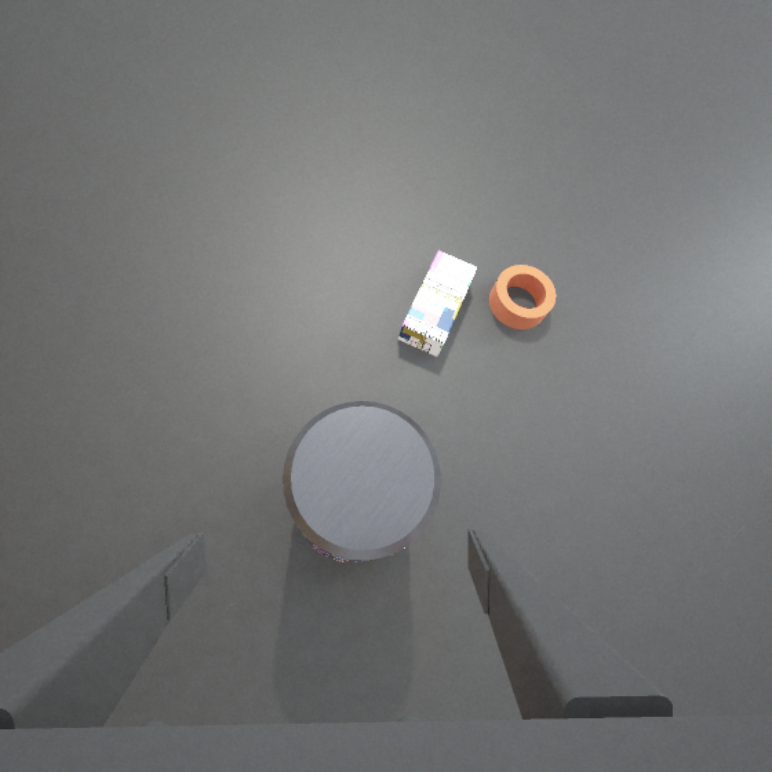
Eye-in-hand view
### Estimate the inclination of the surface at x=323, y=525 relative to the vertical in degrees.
90°.

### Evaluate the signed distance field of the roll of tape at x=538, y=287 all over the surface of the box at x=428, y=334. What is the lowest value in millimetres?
19 mm.

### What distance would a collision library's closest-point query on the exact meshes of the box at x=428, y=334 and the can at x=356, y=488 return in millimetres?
90 mm.

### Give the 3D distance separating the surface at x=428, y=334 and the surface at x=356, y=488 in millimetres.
161 mm.

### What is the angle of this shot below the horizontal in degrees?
68°.

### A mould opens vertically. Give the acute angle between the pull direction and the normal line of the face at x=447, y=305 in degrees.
0°.

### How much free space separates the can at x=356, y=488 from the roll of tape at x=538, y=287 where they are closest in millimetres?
149 mm.

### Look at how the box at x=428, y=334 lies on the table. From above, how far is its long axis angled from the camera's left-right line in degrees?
66°.

